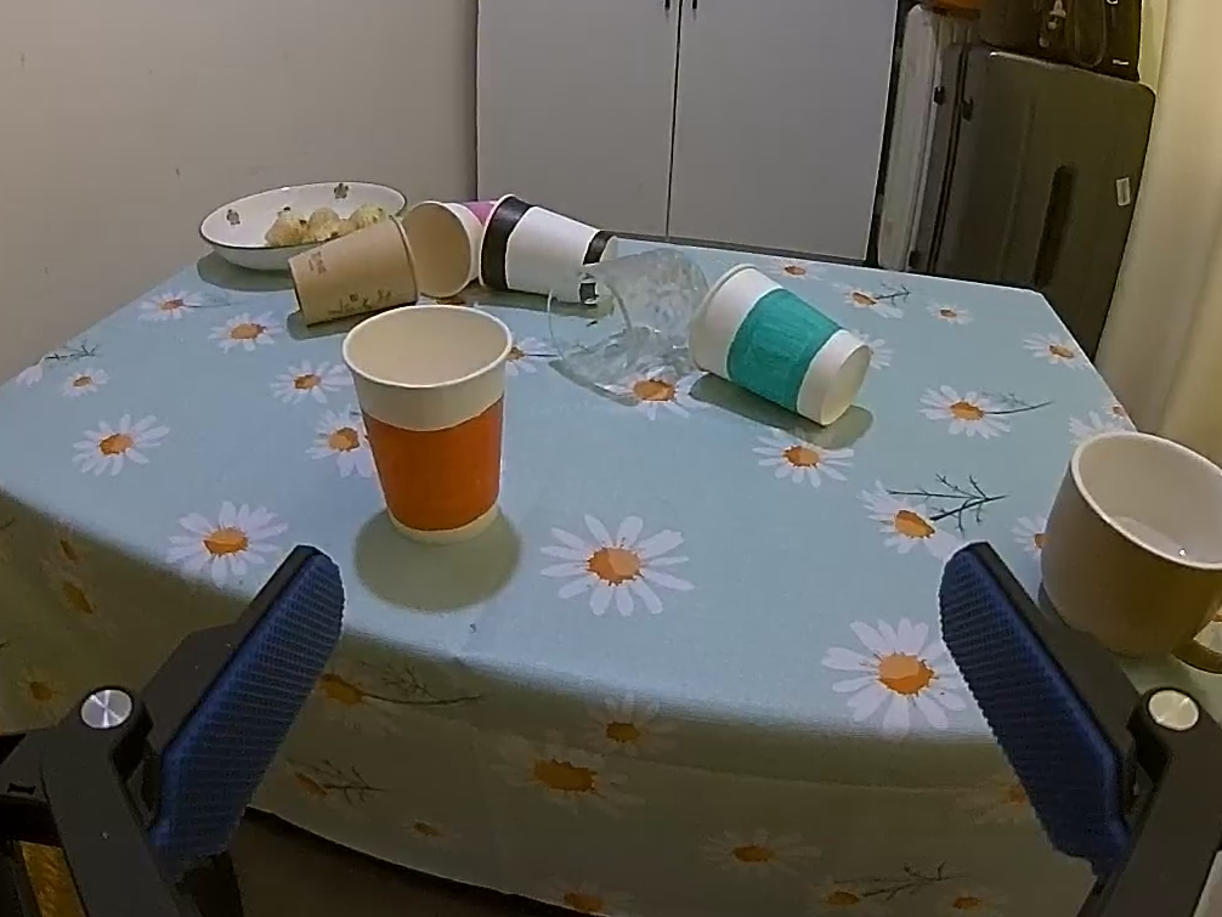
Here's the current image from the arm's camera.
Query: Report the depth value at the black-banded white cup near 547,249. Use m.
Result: 0.54 m
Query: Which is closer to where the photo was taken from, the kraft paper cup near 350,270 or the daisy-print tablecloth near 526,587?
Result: the daisy-print tablecloth
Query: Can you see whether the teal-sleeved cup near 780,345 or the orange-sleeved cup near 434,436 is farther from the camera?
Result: the teal-sleeved cup
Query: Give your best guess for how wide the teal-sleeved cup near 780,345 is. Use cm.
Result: 6 cm
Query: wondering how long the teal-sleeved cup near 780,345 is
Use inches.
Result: 4 in
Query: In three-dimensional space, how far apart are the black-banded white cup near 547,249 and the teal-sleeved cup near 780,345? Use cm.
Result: 21 cm
